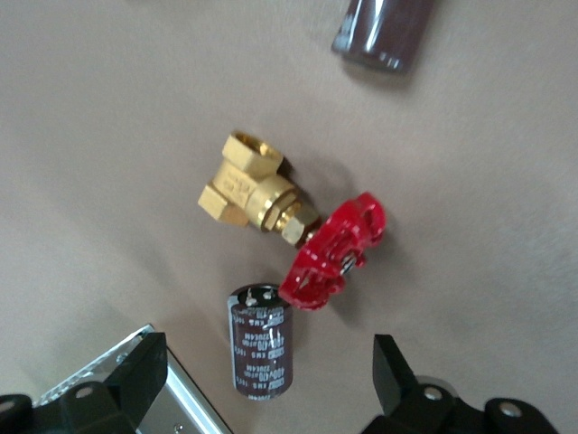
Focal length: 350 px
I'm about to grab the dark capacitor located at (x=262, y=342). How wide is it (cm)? 2.8 centimeters
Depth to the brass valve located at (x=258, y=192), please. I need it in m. 0.139 meters
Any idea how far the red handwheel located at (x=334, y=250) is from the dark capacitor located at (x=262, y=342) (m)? 0.064 meters
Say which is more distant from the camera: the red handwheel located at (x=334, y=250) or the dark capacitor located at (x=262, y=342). the dark capacitor
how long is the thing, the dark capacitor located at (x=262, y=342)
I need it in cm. 5.3 centimeters
